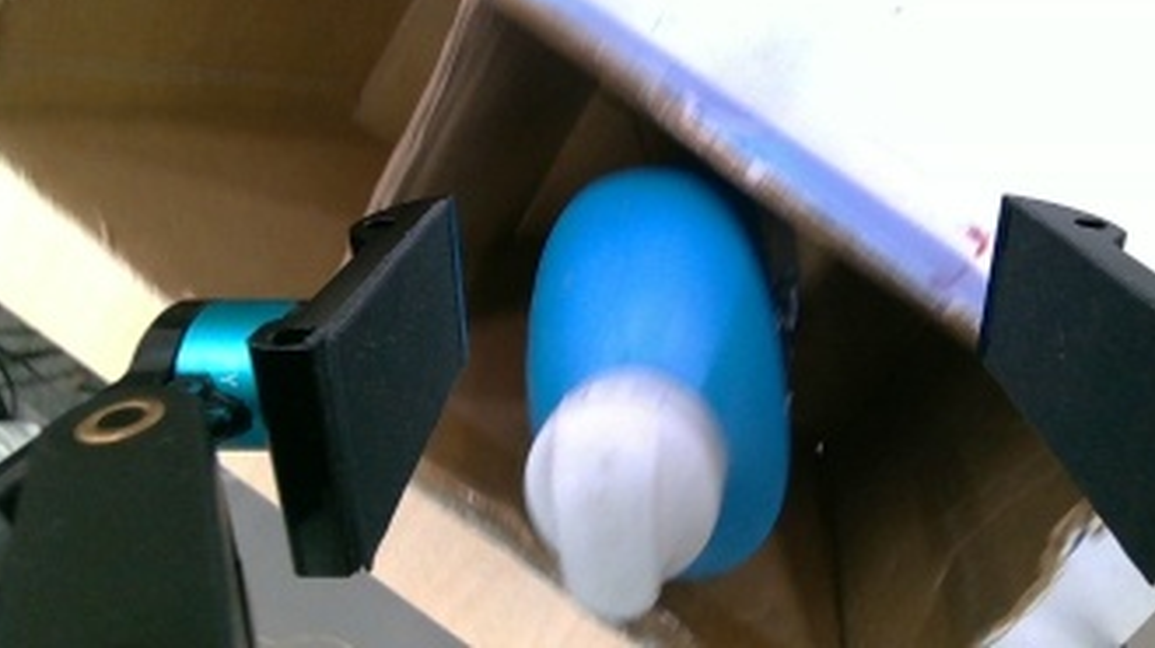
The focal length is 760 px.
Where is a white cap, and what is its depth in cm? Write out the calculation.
Position in the image: (624, 474)
Edges: (557, 556), (702, 400)
Size in the image = √((702 − 557)² + (556 − 400)²) = 213 px
Real size ≈ 3.4 cm
Depth = focal length × real size / size in the image = 760 × 3.4 / 213 = 12.1 cm
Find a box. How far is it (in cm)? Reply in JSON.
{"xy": [246, 75], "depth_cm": 24.8}
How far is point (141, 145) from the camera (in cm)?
20.4
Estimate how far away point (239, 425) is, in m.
0.074
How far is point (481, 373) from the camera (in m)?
0.220
